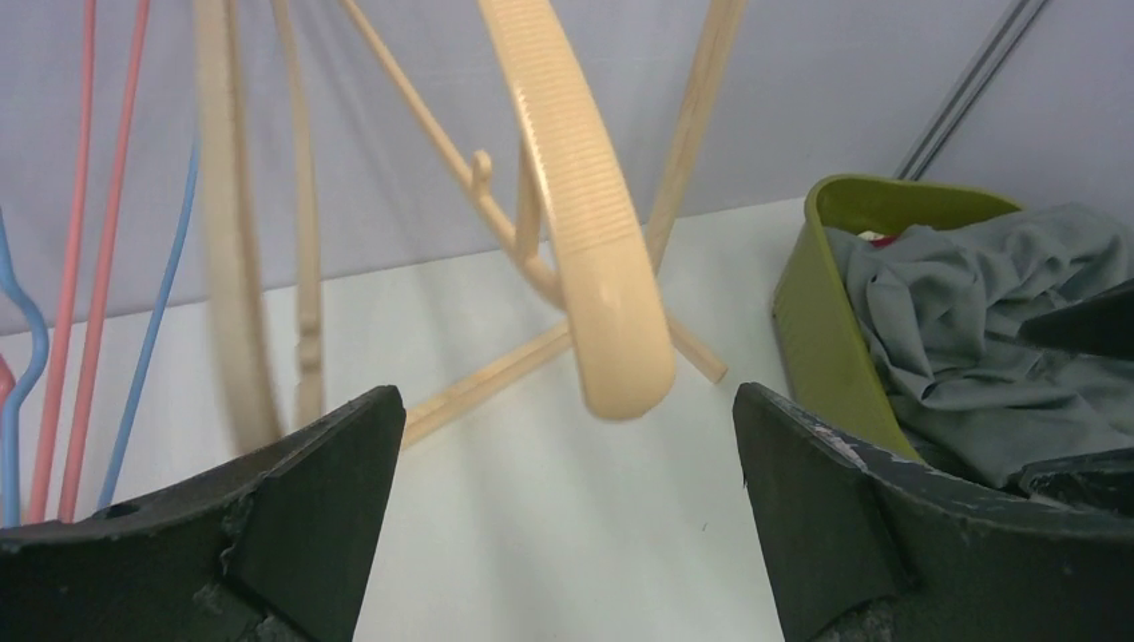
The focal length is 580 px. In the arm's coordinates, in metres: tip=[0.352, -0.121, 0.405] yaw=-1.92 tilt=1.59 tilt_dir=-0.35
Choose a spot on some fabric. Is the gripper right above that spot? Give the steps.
Fabric: pixel (1018, 404)
Going straight down, the gripper lands: below the picture
Offset right in the picture ≈ 0.349 m
Offset up in the picture ≈ 0.141 m
Picture right, in the arm's axes = (cos(yaw), sin(yaw)) = (cos(-1.92), sin(-1.92)) = (-0.342, -0.940)
Picture up, in the arm's axes = (-sin(yaw), cos(yaw)) = (0.940, -0.342)
Move = offset right × picture right + offset up × picture up = 0.349 × (-0.342, -0.940) + 0.141 × (0.940, -0.342) = (0.013, -0.376) m
Goal = tip + move = (0.352, -0.121) + (0.013, -0.376) = (0.365, -0.497) m
Length of the move = √(0.013² + (-0.376)²) = 0.376 m
Lined up (within 0.02 m)? 0.376 ≥ 0.02, so no
